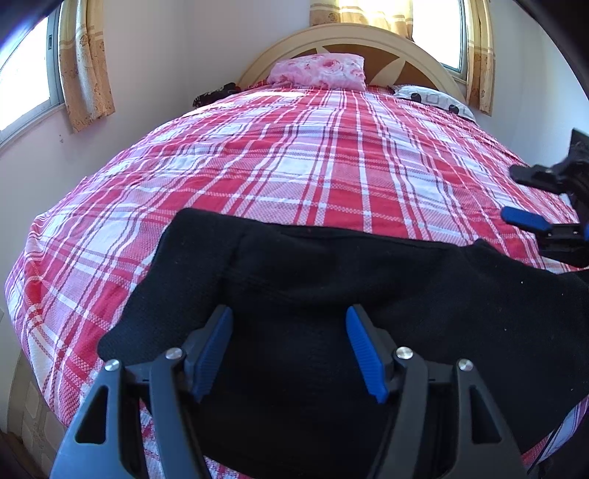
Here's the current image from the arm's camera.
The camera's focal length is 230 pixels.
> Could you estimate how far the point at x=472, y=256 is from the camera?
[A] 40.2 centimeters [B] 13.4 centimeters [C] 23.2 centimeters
B
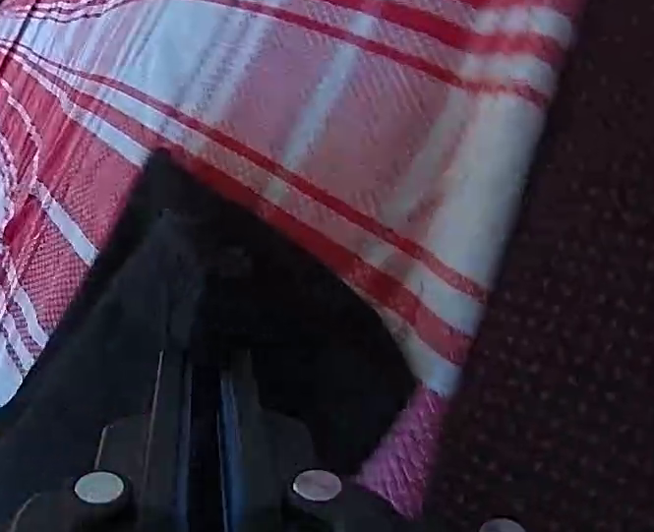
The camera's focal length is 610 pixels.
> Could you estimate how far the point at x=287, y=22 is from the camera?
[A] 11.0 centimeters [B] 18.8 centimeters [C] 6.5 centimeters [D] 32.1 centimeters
B
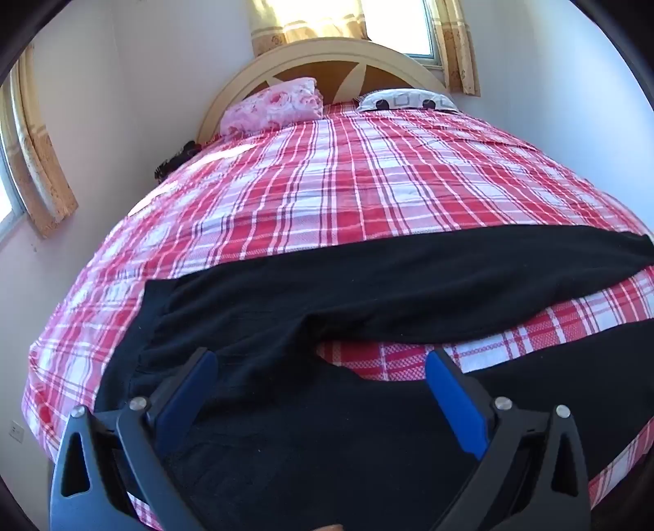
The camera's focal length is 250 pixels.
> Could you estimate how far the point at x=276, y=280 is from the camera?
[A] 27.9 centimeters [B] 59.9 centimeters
A
